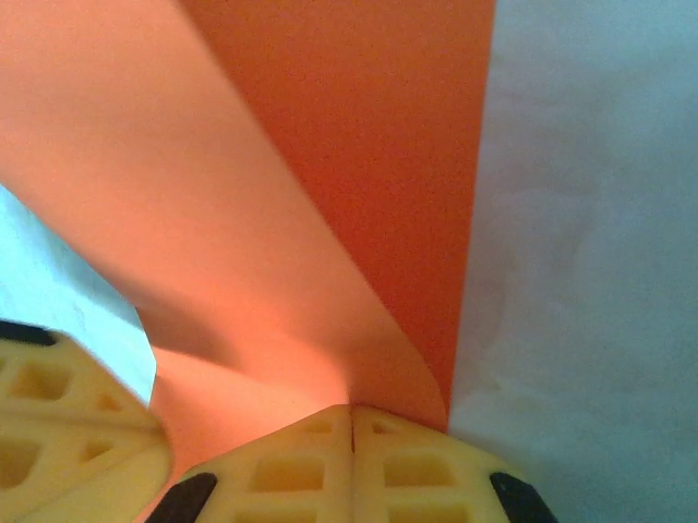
the spot at (339, 53) depth from viewpoint	6.7 centimeters
Distance (the spot at (16, 411), the spot at (425, 221))	8.7 centimeters
the spot at (480, 240) z distance from camera	6.4 centimeters
distance to the spot at (252, 434) minus distance to the spot at (119, 445)	3.2 centimeters
3D distance between the spot at (252, 434) and the spot at (119, 445)	4.0 centimeters
the spot at (16, 411) distance from viewpoint	8.4 centimeters
camera range to the spot at (343, 446)	7.2 centimeters
distance from the spot at (480, 240) to the spot at (339, 53)	3.6 centimeters
